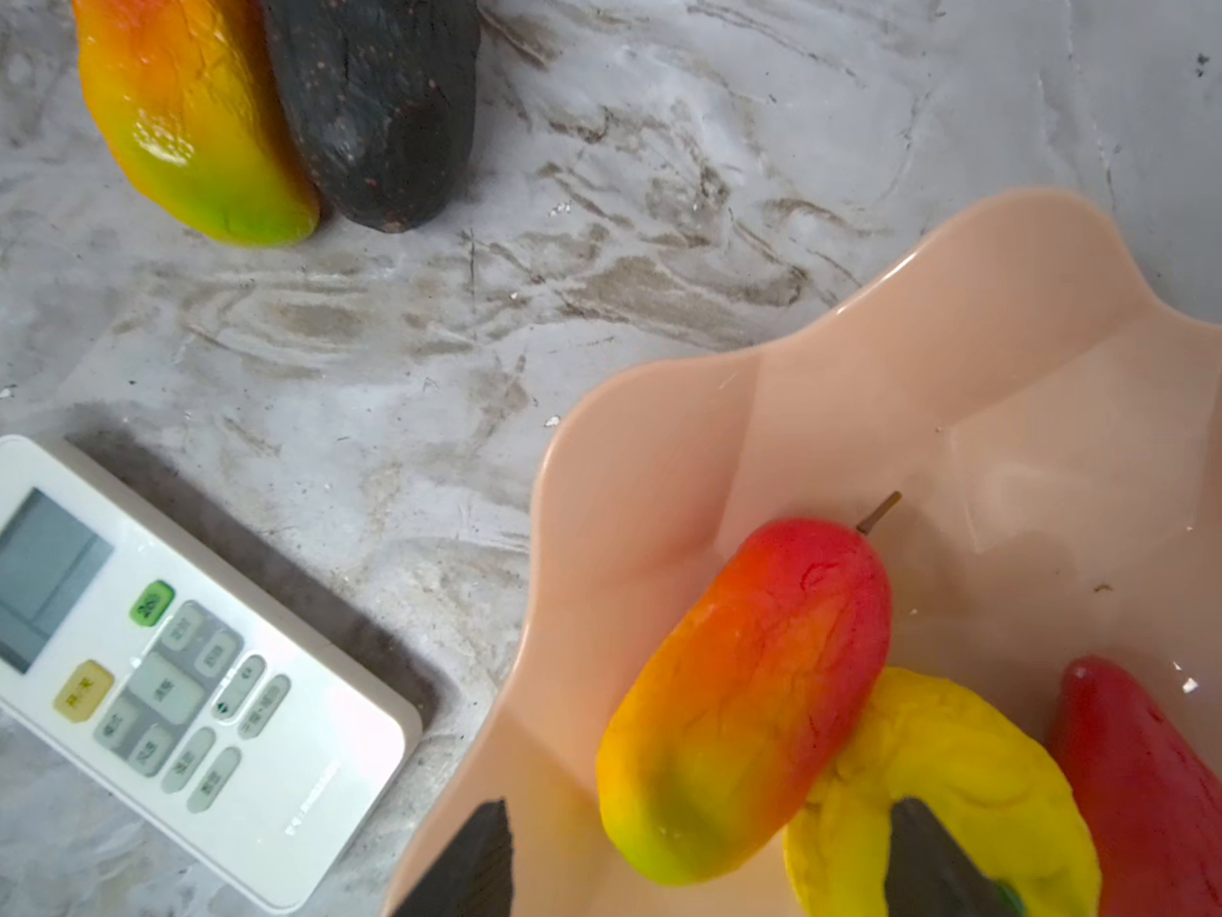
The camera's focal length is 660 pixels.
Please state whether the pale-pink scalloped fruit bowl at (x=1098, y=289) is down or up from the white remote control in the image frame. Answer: Up.
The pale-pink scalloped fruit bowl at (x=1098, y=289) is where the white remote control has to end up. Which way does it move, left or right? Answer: Right.
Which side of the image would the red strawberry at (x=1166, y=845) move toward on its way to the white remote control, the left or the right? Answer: Left.
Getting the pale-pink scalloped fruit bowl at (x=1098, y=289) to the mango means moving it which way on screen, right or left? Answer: Left.
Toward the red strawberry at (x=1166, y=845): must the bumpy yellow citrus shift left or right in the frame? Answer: Right.
